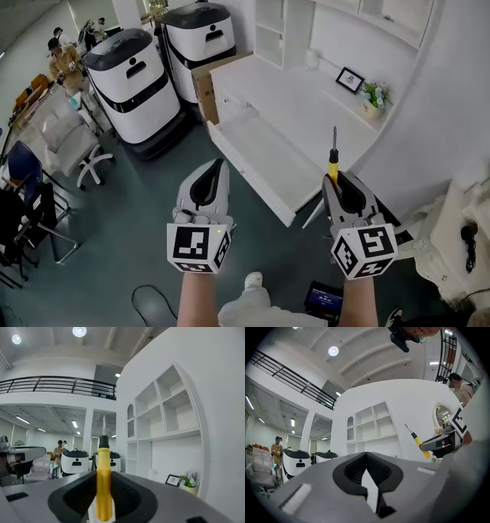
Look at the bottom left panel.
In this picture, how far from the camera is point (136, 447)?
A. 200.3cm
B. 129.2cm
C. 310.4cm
B
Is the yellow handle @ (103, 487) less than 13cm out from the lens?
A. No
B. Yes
B
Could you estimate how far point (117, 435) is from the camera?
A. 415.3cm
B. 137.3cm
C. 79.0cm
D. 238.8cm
D
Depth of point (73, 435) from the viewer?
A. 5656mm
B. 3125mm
A
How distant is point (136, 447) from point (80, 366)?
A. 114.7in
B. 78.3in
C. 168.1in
C
